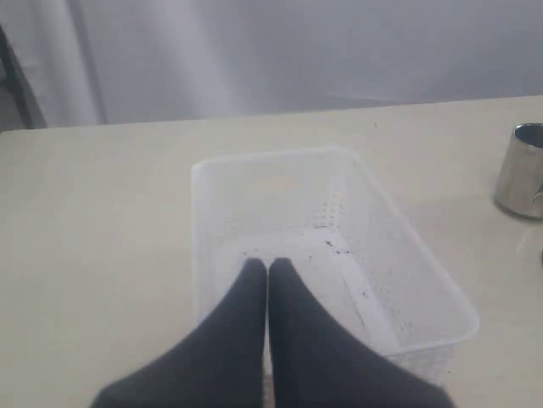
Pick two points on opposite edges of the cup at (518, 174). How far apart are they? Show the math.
True size ≈ 8.9 cm
Edges: (518, 126), (518, 213)
Size in the image = 213 - 126 = 87 px
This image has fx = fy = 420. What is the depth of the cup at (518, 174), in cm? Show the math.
Depth = focal length · true size / size in the image = 420 · 8.9 / 87 = 43.0 cm
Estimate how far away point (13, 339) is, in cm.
32.6
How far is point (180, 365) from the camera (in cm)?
6.4
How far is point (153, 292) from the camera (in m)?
0.363
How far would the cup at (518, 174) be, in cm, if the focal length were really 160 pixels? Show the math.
Depth = focal length · true size / size in the image = 160 · 8.9 / 87 = 16.4 cm
